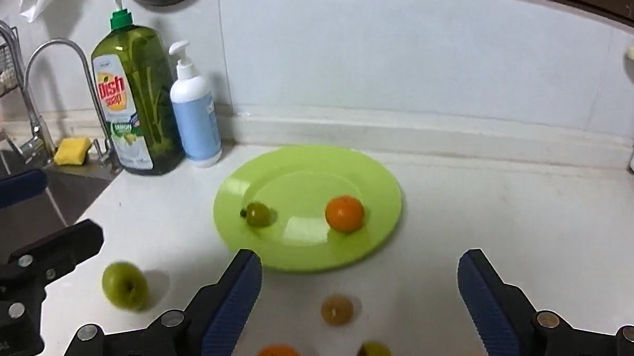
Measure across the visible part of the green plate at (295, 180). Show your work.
True size ~ 21.7 cm
Edges: (213, 209), (401, 209)
Size in pixels = 401 - 213 = 188 px
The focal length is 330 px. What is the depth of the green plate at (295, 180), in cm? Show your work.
Distance from the camera = focal length * true size / size in pixels = 330 * 21.7 / 188 = 38.1 cm
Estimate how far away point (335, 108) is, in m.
0.481
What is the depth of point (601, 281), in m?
0.278
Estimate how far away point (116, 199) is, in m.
0.380
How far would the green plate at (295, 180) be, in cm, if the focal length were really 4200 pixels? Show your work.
Distance from the camera = focal length * true size / size in pixels = 4200 * 21.7 / 188 = 484.8 cm
